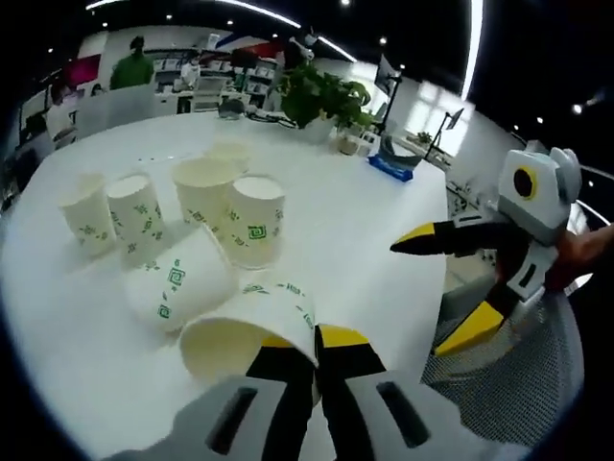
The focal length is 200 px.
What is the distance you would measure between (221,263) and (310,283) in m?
0.112

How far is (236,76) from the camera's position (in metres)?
3.172

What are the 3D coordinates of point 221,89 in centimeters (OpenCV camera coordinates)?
(-133.7, -206.2, 224.0)

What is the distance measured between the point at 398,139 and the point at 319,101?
3335 mm

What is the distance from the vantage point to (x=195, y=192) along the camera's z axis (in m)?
0.168

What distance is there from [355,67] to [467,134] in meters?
3.801

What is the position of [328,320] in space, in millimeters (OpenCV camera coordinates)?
(17, 92, 193)

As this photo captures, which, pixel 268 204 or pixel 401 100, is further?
pixel 401 100

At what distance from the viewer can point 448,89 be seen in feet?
11.513

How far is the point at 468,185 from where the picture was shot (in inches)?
161.21

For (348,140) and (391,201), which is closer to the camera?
(391,201)

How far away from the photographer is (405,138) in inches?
136.77

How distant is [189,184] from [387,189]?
19.98 inches

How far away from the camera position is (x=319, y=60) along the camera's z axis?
496.5 centimetres

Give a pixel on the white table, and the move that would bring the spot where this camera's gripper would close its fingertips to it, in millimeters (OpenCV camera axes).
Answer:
(364, 221), offset (99, -66, 241)

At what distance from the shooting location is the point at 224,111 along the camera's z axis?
747mm

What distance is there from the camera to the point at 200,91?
2.024 metres

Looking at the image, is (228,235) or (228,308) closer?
(228,308)

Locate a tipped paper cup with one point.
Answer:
[252,331]
